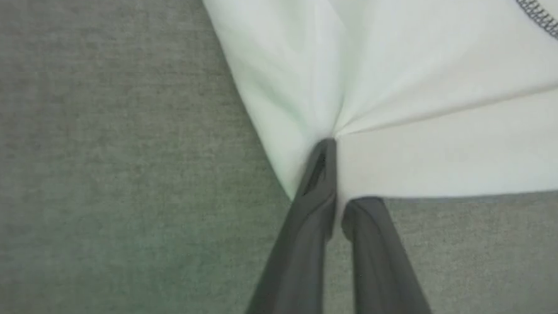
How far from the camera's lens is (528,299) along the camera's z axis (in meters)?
0.13

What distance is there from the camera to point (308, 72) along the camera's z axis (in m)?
0.10

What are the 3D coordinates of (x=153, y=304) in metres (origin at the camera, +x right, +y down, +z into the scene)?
(-0.042, 0.050, 0.116)

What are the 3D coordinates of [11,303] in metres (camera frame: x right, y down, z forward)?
(-0.085, 0.046, 0.110)

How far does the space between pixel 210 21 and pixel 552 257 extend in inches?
6.99

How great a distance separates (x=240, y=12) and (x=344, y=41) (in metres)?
0.04

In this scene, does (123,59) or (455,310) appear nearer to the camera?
(123,59)

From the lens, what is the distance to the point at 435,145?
0.11 meters

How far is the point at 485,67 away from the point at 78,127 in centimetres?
14.6

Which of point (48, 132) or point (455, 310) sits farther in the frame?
point (455, 310)

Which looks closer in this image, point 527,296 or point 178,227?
point 178,227

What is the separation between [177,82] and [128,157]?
0.092 ft

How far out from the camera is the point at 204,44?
10.0 cm

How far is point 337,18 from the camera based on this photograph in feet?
0.33

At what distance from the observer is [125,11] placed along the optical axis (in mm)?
95

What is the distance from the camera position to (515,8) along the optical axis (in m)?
0.11

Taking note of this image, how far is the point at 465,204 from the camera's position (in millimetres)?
118

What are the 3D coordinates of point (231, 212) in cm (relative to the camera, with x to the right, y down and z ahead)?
(-1.6, 1.9, 11.0)

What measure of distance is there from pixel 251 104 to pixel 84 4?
57mm

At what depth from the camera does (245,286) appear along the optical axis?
0.387 feet
